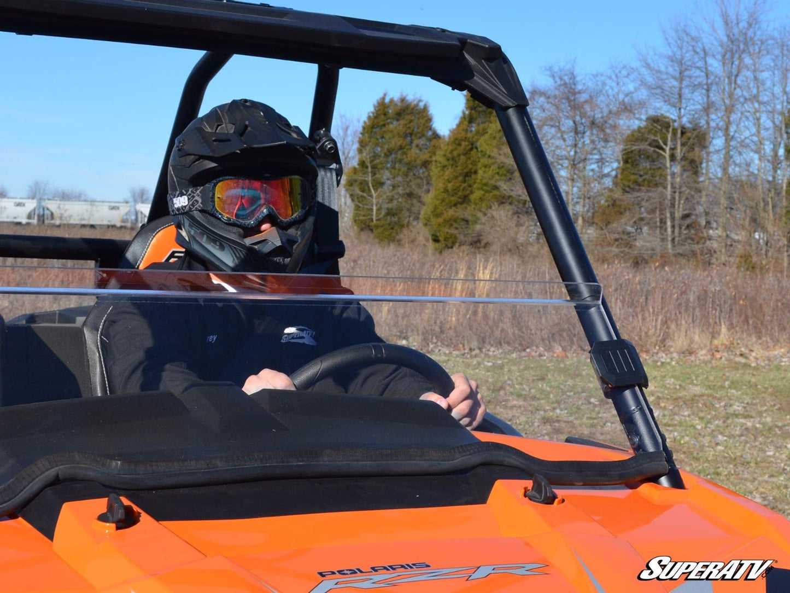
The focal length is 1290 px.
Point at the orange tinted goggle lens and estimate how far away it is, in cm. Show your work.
Pixel: (259, 198)
Edges: (214, 200), (302, 196)
Apparent span = sqrt((302 - 214)^2 + (200 - 196)^2) = 88 px
Real span: about 16.8 cm
Distance = focal length * real span / apparent span = 1290 * 16.8 / 88 = 246.3 cm
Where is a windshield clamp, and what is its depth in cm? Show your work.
Pixel: (618, 364)
Edges: (592, 346), (647, 385)
Apparent span = sqrt((647 - 592)^2 + (385 - 346)^2) = 67 px
Real span: about 10.1 cm
Distance = focal length * real span / apparent span = 1290 * 10.1 / 67 = 194.5 cm
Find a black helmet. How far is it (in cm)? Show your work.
Pixel: (246, 159)
Edges: (230, 102), (251, 271)
Apparent span = sqrt((251 - 230)^2 + (271 - 102)^2) = 170 px
Real span: about 32.4 cm
Distance = focal length * real span / apparent span = 1290 * 32.4 / 170 = 245.9 cm
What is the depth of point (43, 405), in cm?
173.0
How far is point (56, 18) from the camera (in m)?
1.855
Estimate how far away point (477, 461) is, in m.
1.719
